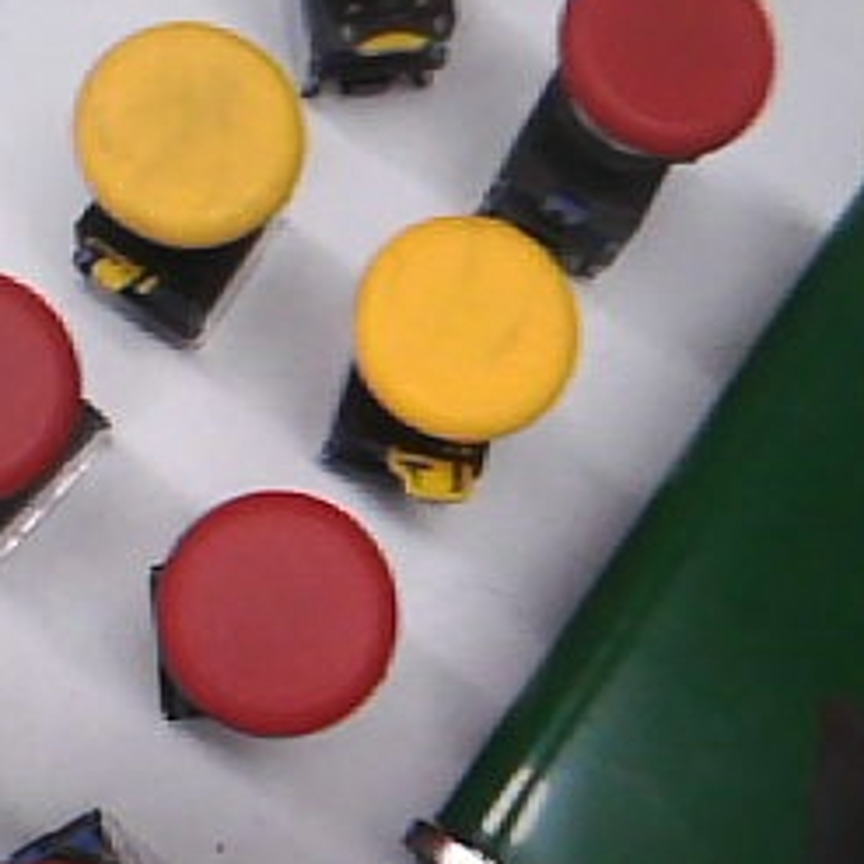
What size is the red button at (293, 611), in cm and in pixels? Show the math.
Actual span ≈ 3.7 cm
Opposite edges: (157, 627), (394, 600)
Apparent span = sqrt((394 - 157)^2 + (627 - 600)^2) = 239 px
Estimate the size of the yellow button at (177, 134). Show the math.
Actual span ≈ 3.7 cm
Opposite edges: (75, 134), (302, 134)
Apparent span = 302 - 75 = 227 px
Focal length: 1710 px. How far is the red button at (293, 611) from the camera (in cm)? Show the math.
Depth = focal length * actual span / apparent span = 1710 * 3.7 / 239 = 26.5 cm
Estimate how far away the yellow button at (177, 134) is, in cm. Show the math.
Depth = focal length * actual span / apparent span = 1710 * 3.7 / 227 = 27.9 cm
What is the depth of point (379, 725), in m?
0.34
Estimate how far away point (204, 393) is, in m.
0.35
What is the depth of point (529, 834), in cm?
27.0
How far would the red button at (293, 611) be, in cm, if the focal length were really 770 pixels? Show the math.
Depth = focal length * actual span / apparent span = 770 * 3.7 / 239 = 11.9 cm
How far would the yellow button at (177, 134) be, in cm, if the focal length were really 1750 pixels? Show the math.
Depth = focal length * actual span / apparent span = 1750 * 3.7 / 227 = 28.5 cm
